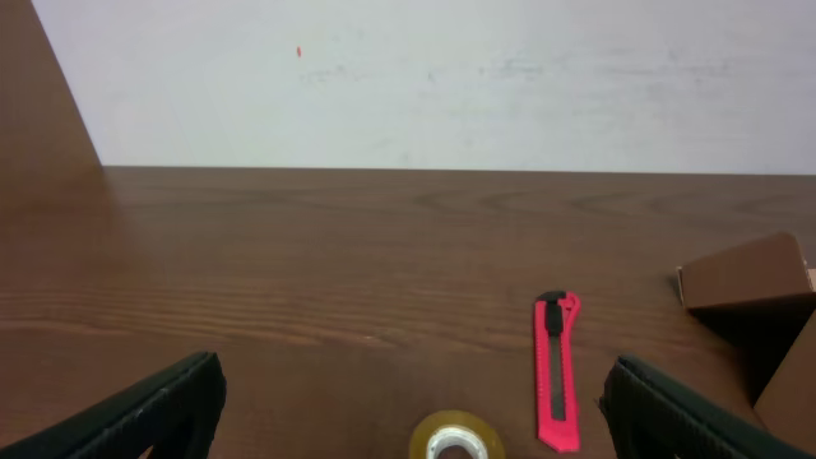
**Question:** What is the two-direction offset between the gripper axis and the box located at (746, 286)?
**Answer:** right: 229 millimetres, down: 85 millimetres

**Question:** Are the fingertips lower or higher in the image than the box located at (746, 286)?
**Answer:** lower

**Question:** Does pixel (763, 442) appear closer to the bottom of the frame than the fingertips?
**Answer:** yes

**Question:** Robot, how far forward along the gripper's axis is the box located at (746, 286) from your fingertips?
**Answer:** 164 millimetres

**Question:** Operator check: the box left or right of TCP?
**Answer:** right

